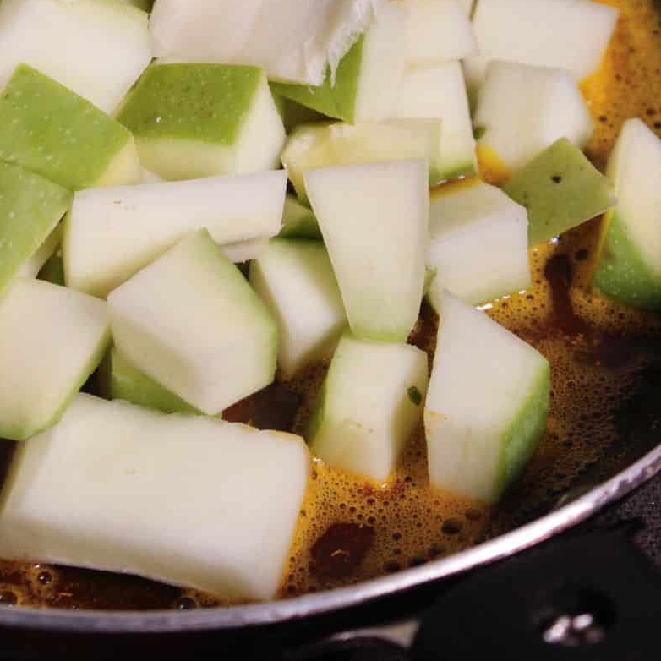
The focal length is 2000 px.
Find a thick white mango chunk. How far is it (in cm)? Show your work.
Location: (154, 499)
Opposite edges: (2, 490), (300, 506)
Span in pixels = √((300 − 2)² + (506 − 490)²) = 298 px
Real span ≈ 4.5 cm
Depth = focal length × real span ÷ span in pixels = 2000 × 4.5 ÷ 298 = 30.2 cm
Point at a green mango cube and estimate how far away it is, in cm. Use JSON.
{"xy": [58, 134], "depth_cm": 32.7}
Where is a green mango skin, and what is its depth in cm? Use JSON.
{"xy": [4, 233], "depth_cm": 32.2}
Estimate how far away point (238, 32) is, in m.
0.340
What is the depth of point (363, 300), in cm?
32.2
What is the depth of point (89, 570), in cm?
30.8
